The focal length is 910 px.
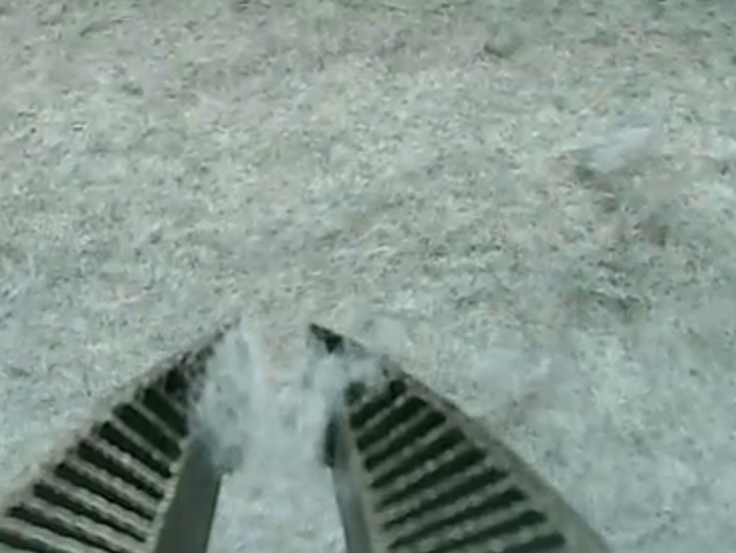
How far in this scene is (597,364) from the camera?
0.213 meters

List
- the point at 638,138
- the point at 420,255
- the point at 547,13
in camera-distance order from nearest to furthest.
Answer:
the point at 420,255, the point at 638,138, the point at 547,13

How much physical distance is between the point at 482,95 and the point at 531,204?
3.8 centimetres

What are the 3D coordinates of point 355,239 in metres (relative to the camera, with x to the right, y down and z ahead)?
(-0.003, -0.009, 0.226)

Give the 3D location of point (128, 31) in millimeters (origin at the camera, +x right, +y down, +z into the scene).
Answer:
(-70, -72, 258)

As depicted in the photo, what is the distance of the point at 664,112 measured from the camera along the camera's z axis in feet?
0.827

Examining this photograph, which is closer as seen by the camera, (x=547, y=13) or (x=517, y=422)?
(x=517, y=422)

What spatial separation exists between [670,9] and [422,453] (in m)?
0.211

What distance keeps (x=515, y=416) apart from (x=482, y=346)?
0.058 ft

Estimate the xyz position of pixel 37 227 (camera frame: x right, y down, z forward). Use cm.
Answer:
(-8.3, -1.2, 22.3)

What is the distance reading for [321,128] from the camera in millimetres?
243

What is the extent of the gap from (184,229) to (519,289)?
8.3 centimetres

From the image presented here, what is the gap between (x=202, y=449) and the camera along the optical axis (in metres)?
0.111

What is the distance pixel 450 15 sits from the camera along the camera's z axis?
26.8 cm

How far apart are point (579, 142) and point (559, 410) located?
0.077 meters

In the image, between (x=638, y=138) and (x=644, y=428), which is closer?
(x=644, y=428)

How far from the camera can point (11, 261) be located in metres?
0.217

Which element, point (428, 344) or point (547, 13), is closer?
point (428, 344)

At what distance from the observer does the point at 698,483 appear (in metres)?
0.201

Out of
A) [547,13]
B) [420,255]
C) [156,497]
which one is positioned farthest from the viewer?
[547,13]

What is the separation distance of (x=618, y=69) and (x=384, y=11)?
69 millimetres

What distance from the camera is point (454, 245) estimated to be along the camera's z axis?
0.227 metres

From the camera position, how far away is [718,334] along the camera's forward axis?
219mm
